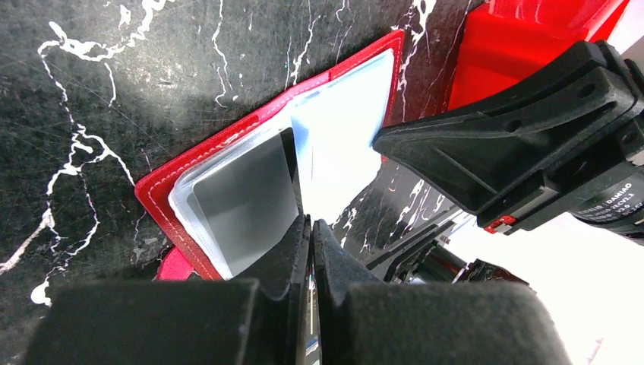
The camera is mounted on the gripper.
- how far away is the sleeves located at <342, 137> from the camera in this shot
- 18.8 cm
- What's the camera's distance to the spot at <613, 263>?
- 58.4 cm
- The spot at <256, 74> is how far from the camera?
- 13.7 cm
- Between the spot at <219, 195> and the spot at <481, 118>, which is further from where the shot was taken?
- the spot at <481, 118>
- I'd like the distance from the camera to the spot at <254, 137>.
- 14.7 cm
